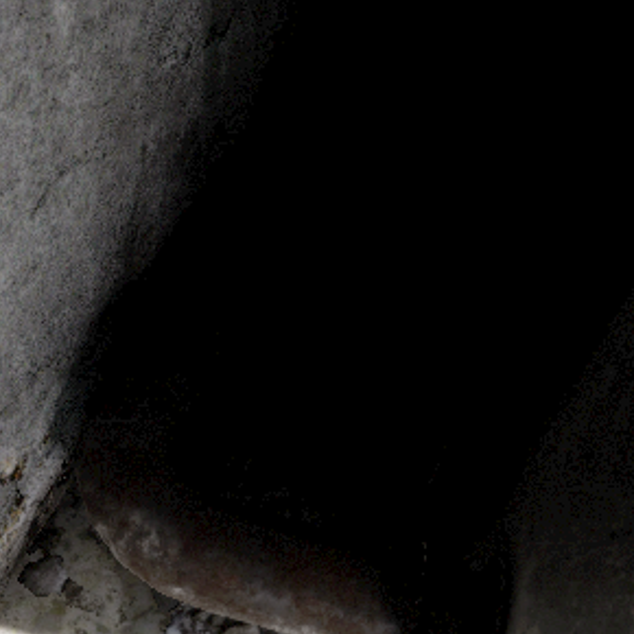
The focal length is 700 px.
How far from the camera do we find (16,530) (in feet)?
14.3

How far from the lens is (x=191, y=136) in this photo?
535 cm

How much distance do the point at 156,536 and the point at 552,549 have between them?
6.37ft

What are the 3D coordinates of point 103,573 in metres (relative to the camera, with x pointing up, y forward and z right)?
(-1.67, 4.55, -1.32)

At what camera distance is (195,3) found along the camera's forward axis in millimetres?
4775

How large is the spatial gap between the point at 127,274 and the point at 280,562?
7.60 feet

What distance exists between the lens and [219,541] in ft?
11.5

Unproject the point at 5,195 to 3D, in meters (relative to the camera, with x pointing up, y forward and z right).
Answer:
(0.46, 3.37, -1.27)

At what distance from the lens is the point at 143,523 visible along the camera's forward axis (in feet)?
11.7

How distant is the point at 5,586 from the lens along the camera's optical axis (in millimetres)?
4430

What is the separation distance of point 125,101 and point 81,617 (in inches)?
118

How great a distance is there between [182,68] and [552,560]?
373 centimetres

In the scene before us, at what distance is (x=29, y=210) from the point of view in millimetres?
3583

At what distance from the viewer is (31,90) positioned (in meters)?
3.35

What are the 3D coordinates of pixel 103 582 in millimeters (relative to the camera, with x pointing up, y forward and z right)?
(-1716, 4508, -1309)

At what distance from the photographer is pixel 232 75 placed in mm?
5854
